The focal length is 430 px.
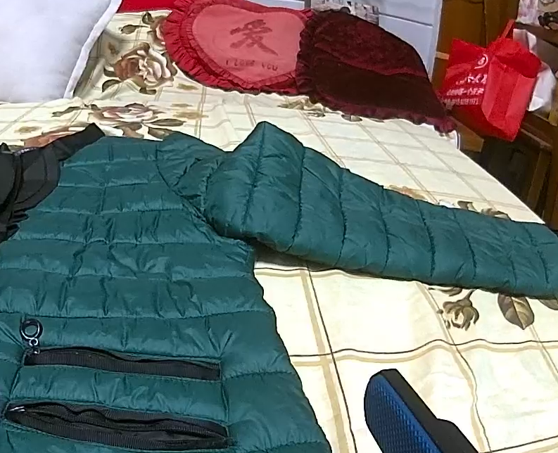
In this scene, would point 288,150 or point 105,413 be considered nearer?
point 105,413

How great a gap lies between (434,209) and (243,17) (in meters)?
0.892

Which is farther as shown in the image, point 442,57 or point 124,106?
point 442,57

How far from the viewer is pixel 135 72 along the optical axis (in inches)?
40.61

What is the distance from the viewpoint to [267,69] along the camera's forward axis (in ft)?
3.626

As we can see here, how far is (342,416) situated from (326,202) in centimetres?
21.6

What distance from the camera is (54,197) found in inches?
14.87

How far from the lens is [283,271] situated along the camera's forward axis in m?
0.369

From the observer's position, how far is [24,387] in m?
0.188

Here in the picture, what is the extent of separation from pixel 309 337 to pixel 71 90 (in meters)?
0.804

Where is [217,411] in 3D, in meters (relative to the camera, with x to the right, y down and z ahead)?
(-0.029, 0.095, 0.209)

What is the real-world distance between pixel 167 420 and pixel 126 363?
4.5cm

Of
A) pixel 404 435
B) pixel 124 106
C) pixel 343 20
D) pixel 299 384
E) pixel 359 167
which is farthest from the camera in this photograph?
pixel 343 20

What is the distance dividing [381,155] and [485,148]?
0.626 m

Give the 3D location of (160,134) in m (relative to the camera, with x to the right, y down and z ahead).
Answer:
(-0.175, -0.142, 0.633)

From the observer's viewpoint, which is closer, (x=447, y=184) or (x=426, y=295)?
(x=426, y=295)

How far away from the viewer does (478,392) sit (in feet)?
0.899

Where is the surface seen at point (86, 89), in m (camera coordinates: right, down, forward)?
(-0.439, -0.332, 0.918)

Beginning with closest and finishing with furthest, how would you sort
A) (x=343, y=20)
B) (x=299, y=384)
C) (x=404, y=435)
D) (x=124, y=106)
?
1. (x=404, y=435)
2. (x=299, y=384)
3. (x=124, y=106)
4. (x=343, y=20)

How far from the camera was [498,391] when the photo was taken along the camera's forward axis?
0.909 ft

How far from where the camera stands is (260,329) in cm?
26.2

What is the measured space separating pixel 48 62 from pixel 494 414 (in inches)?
37.83

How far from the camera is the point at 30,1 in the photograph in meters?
0.808
